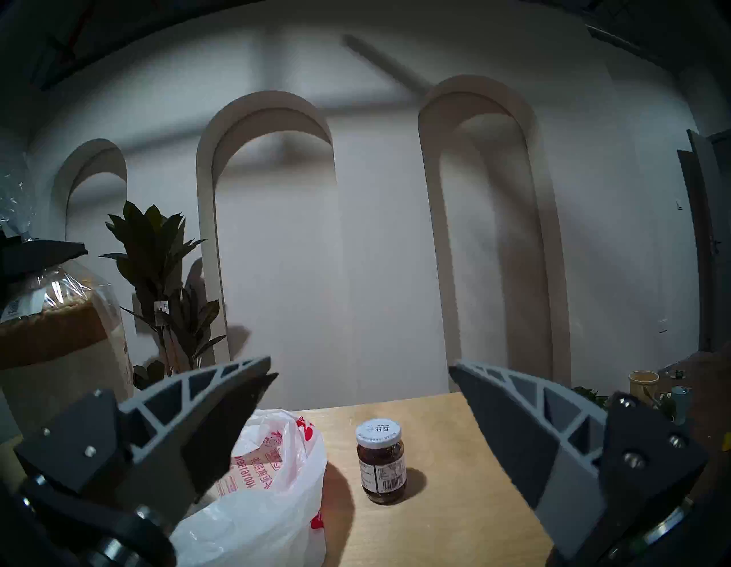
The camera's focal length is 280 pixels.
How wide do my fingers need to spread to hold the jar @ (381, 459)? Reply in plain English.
2.1 inches or so.

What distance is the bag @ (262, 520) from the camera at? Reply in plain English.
8.3 inches from the camera.

